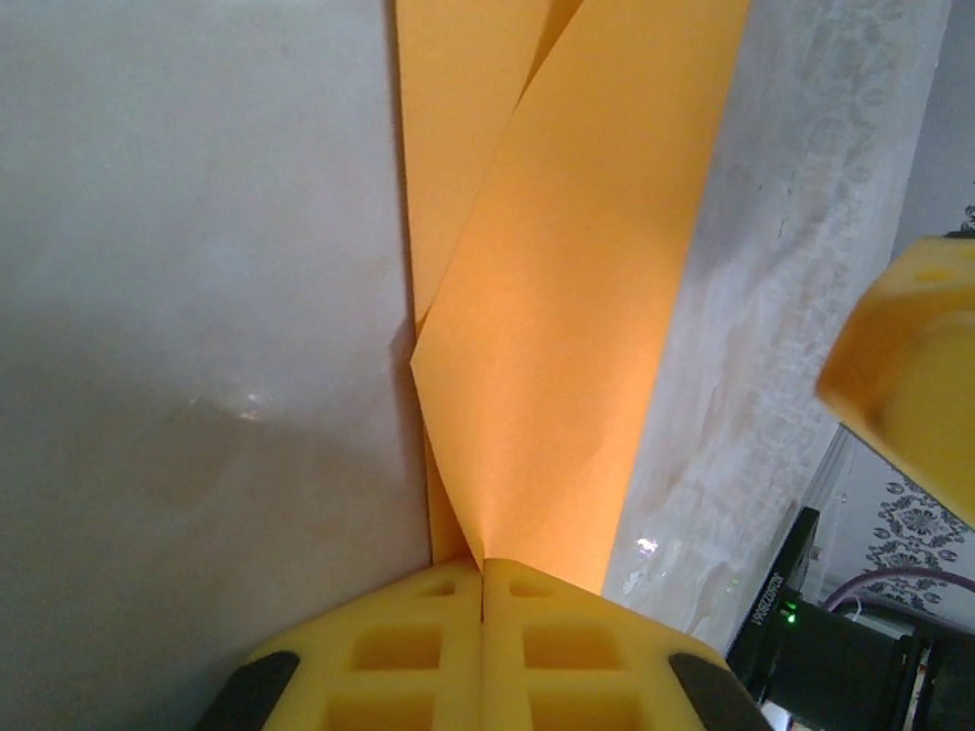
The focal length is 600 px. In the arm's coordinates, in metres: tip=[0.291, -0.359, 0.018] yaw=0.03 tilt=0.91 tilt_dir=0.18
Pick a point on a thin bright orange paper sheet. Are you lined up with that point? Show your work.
Thin bright orange paper sheet: pixel (540, 346)
Spot straight below the gripper: (462, 578)
Gap right in the image ≈ 0.013 m
Gap up in the image ≈ 0.037 m
Image right, in the arm's axes = (cos(yaw), sin(yaw)) = (cos(0.03), sin(0.03)) = (1.000, 0.030)
Image up, in the arm's axes = (-sin(yaw), cos(yaw)) = (-0.030, 1.000)
Move = gap right × image right + gap up × image up = 0.013 × (1.000, 0.030) + 0.037 × (-0.030, 1.000) = (0.012, 0.037) m
New position = tip + move = (0.291, -0.359) + (0.012, 0.037) = (0.303, -0.322) m
Length of the move = √(0.012² + 0.037²) = 0.039 m
Lined up (within 0.02 m)? 0.039 ≥ 0.02, so no
